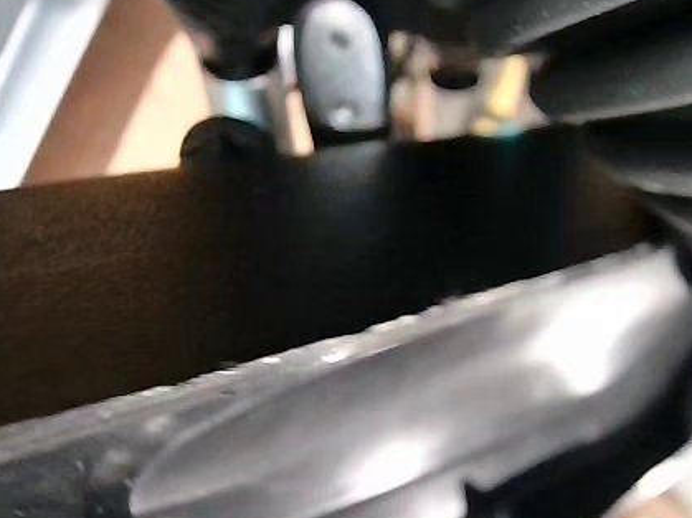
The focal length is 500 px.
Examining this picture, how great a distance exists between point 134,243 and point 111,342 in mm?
18

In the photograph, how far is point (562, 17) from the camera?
0.06 meters

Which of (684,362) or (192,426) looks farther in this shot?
(684,362)

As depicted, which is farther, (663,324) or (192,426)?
(663,324)

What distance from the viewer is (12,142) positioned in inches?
12.10

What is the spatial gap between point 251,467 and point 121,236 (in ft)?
0.17

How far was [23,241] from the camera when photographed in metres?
0.07

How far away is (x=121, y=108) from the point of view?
350 millimetres

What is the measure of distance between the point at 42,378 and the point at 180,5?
71mm

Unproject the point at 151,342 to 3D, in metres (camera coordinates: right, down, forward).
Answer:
(-0.024, 0.010, 0.062)

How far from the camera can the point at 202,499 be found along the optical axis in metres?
0.09

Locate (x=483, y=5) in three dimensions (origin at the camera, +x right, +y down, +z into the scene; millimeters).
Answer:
(18, -33, 67)

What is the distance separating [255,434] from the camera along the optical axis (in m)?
0.10

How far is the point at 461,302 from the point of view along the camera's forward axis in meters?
0.07

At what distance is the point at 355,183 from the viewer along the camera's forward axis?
89 mm

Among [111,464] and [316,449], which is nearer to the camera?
[111,464]

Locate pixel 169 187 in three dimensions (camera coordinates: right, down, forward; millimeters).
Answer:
(-28, -11, 85)

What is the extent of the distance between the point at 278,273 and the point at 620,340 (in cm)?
9.5

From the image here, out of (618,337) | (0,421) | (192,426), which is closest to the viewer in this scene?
(0,421)

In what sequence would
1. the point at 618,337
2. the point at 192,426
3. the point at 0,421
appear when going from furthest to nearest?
the point at 618,337 → the point at 192,426 → the point at 0,421

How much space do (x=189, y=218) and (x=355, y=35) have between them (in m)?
0.05

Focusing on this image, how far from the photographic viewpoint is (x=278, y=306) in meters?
0.07
